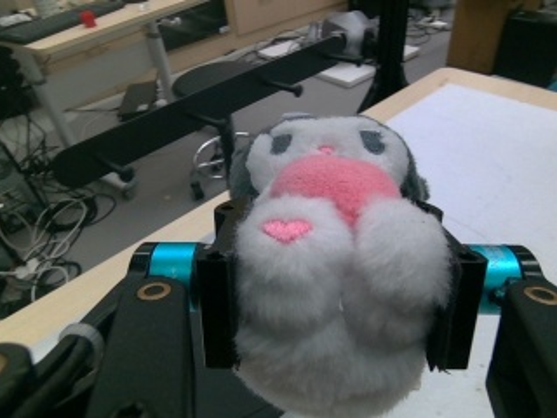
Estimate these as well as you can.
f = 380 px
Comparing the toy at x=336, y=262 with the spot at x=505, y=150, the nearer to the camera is the toy at x=336, y=262.
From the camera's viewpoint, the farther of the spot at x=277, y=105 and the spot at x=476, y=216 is the spot at x=277, y=105.
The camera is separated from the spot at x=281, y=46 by 274.7 centimetres.
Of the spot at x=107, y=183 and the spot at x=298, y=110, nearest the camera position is the spot at x=107, y=183.
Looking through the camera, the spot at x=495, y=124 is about 54.8 centimetres away.
